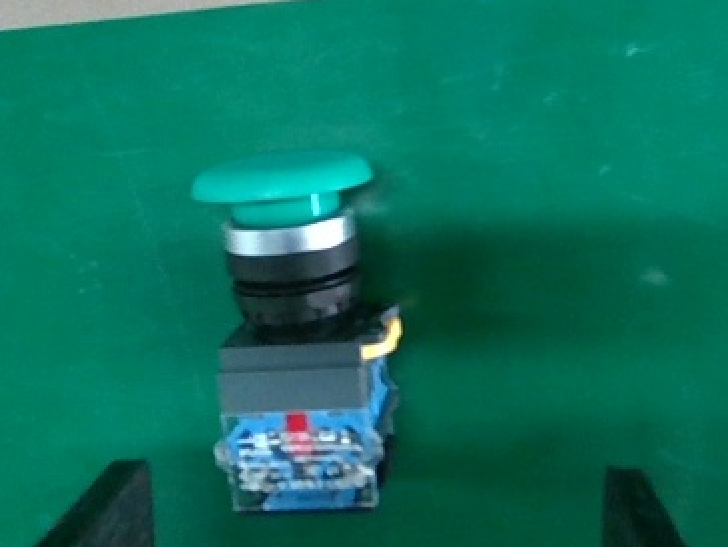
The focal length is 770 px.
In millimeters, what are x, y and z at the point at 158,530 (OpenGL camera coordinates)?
(-53, -66, -211)

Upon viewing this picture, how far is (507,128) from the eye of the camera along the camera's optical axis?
0.575 ft

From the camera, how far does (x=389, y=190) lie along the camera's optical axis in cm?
18.3

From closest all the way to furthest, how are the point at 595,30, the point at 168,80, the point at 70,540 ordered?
1. the point at 70,540
2. the point at 595,30
3. the point at 168,80

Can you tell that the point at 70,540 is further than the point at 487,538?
No

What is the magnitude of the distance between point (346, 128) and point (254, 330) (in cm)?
5.1

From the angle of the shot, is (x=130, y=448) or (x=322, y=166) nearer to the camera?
(x=322, y=166)

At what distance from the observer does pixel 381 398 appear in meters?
0.178

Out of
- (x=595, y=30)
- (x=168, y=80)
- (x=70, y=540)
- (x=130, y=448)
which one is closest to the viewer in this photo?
(x=70, y=540)

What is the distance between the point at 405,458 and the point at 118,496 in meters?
0.075

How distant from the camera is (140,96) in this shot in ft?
0.620

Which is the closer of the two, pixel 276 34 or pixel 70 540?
pixel 70 540

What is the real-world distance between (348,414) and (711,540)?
0.320 feet

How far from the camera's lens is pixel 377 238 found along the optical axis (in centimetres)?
18.6

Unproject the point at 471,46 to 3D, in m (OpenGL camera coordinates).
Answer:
(0.025, 0.052, -0.172)

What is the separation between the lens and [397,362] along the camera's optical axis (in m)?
0.191

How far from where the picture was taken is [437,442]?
19.4 cm

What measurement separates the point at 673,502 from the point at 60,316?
0.159 meters

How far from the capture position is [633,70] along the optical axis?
167 millimetres

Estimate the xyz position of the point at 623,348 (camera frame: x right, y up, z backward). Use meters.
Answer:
(0.062, -0.018, -0.181)

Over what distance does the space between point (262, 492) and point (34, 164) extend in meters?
0.098

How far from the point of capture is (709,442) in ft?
0.598

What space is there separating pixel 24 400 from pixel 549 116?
0.498 ft
